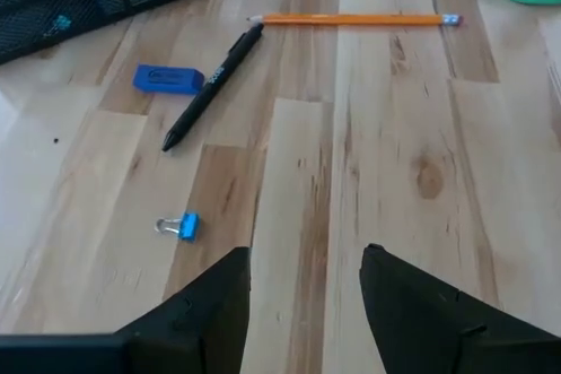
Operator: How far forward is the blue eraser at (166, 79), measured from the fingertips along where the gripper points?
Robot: 180 millimetres
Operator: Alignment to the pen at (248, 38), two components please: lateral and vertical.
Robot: left 34 millimetres, up 77 millimetres
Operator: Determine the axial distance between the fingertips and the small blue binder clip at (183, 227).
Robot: 96 millimetres
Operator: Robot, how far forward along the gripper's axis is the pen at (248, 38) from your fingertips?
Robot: 219 millimetres
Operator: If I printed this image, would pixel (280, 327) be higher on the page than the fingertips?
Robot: no
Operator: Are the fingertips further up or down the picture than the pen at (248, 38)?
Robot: down
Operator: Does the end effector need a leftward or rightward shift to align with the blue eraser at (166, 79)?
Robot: left
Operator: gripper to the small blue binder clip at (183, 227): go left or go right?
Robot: left
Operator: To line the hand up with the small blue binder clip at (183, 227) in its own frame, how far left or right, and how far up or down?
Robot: left 65 millimetres, down 31 millimetres
